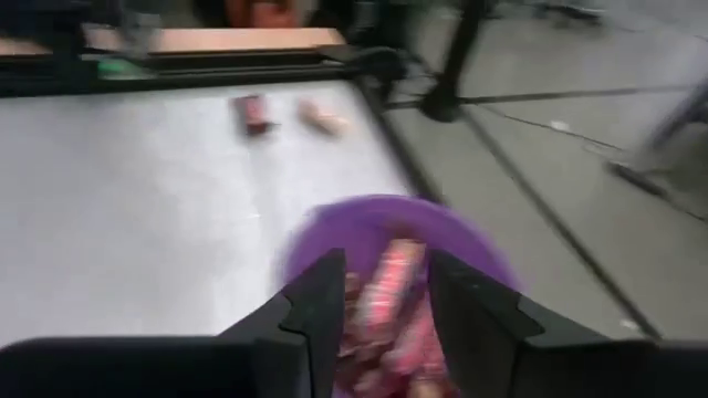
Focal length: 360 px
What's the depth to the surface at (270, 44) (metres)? 0.599 meters.
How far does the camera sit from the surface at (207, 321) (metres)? 0.292 meters.
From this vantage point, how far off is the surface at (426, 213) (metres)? 0.256 meters.
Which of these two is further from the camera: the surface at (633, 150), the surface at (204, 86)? The surface at (633, 150).
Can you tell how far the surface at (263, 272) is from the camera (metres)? 0.328 meters.
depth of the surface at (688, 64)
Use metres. 3.106 meters.
